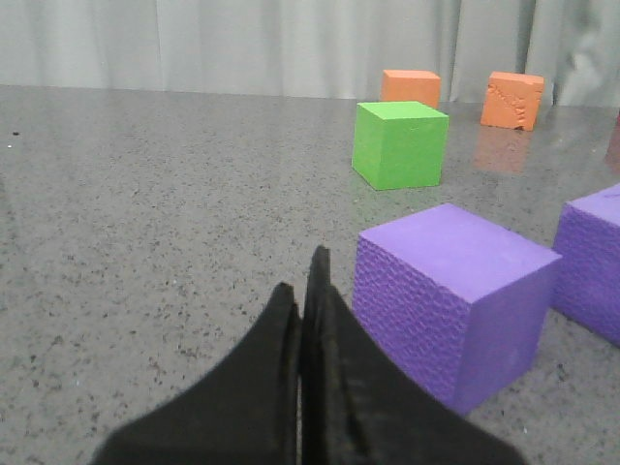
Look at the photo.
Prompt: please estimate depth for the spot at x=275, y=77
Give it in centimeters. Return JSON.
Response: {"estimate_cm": 72.8}

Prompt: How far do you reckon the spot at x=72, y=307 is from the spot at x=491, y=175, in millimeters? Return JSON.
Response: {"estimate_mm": 364}

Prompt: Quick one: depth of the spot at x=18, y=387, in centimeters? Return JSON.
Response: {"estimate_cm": 19.9}

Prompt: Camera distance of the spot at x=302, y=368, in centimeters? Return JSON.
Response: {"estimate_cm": 11.0}

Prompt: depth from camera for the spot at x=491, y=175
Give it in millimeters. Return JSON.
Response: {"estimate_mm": 447}

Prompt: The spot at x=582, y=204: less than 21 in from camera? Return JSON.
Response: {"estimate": true}

